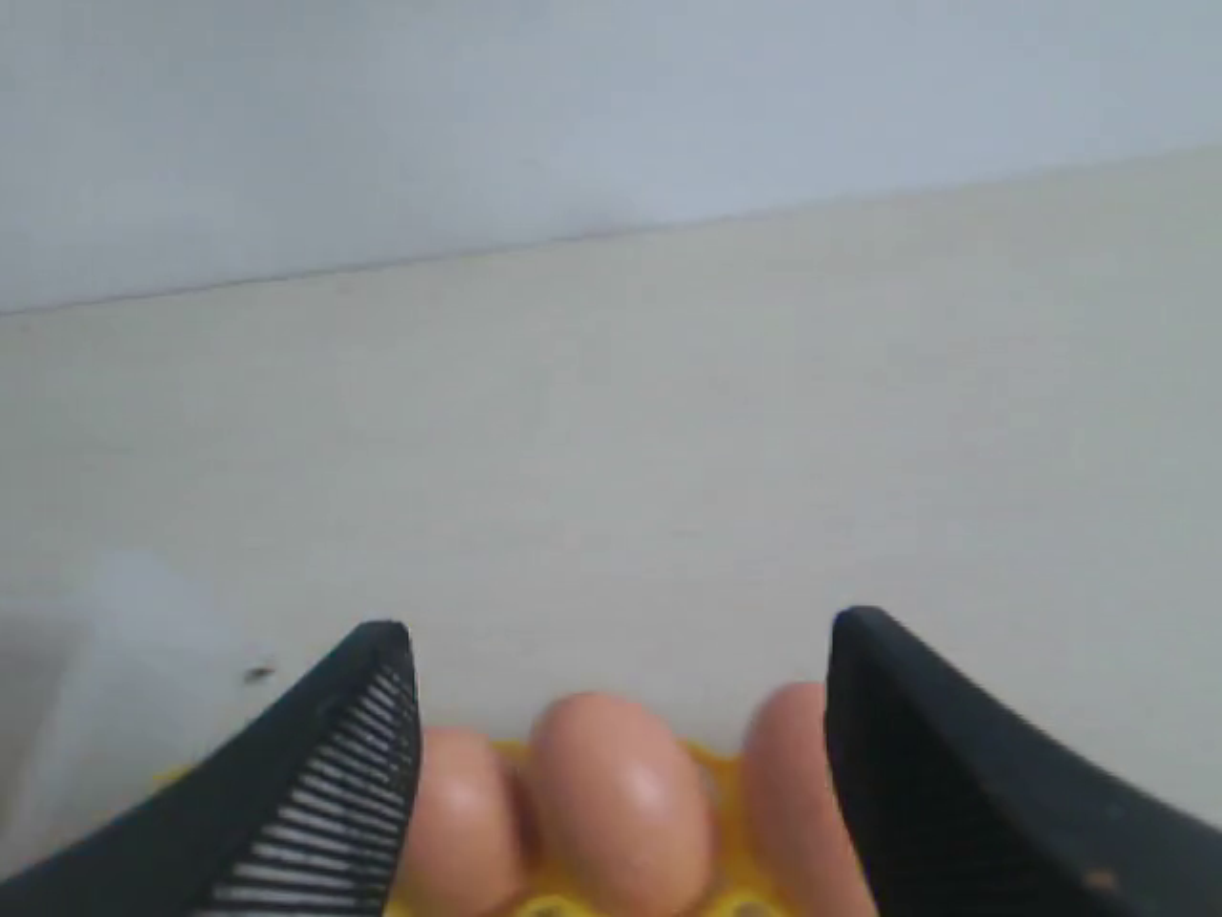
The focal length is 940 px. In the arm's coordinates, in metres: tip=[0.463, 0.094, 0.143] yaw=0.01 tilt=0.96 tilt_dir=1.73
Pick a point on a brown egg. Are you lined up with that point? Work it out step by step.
Brown egg: pixel (617, 788)
Where the gripper would land if lowered vertically: (701, 850)
Offset right in the picture ≈ -0.018 m
Offset up in the picture ≈ 0.011 m
Picture right, in the arm's axes = (cos(yaw), sin(yaw)) = (cos(0.01), sin(0.01)) = (1.000, 0.010)
Picture up, in the arm's axes = (-sin(yaw), cos(yaw)) = (-0.010, 1.000)
Move = offset right × picture right + offset up × picture up = -0.018 × (1.000, 0.010) + 0.011 × (-0.010, 1.000) = (-0.018, 0.011) m
Goal = tip + move = (0.463, 0.094) + (-0.018, 0.011) = (0.445, 0.105) m
Length of the move = √((-0.018)² + 0.011²) = 0.021 m
Lined up (within 0.02 m)? 0.021 ≥ 0.02, so no
